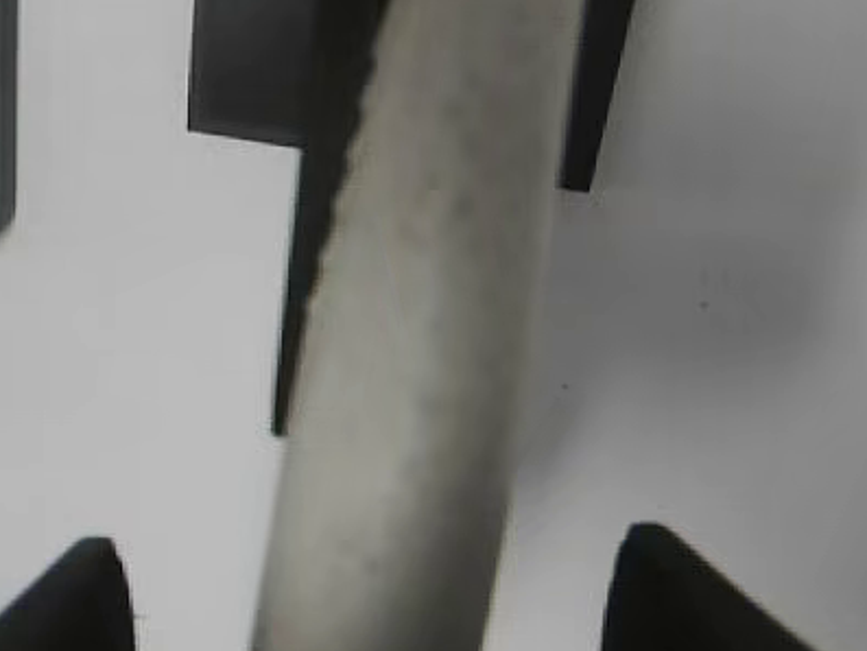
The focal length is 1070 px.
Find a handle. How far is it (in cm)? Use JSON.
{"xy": [420, 306], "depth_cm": 7.5}
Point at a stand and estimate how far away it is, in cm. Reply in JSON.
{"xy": [254, 20], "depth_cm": 19.2}
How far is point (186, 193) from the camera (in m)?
0.21
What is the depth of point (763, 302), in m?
0.22
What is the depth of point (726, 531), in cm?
24.8
